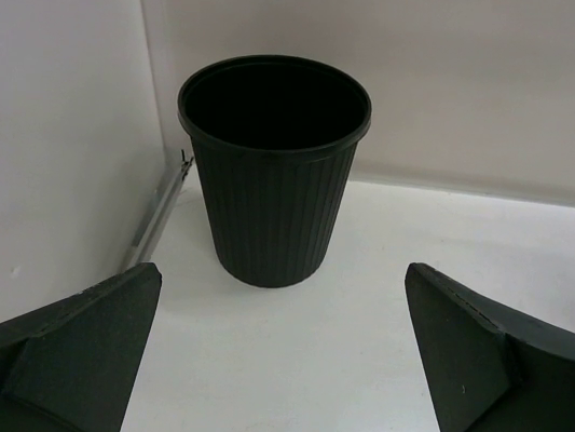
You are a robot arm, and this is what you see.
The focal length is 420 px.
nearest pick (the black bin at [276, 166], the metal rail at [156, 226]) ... black bin
